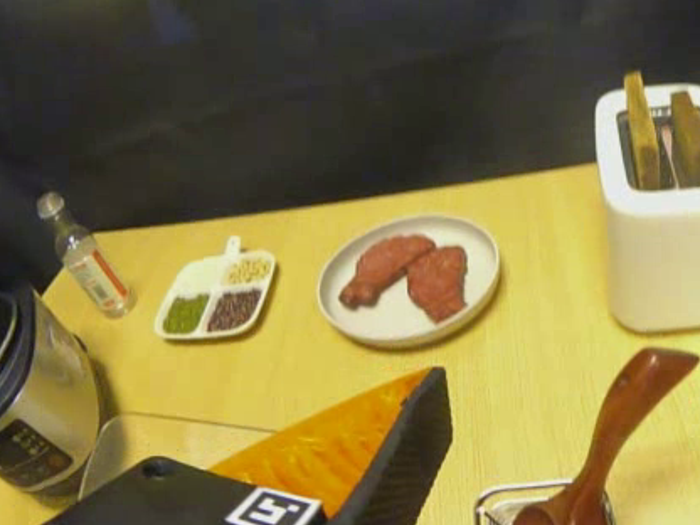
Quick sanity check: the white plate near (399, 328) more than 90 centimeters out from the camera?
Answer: nope
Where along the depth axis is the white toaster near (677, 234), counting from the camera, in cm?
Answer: 33.1 centimeters
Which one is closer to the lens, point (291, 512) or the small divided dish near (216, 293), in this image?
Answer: point (291, 512)
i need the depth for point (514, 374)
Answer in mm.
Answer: 447 millimeters
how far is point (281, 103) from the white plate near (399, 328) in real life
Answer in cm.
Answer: 43.6 centimeters
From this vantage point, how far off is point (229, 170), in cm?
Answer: 86.4 centimeters
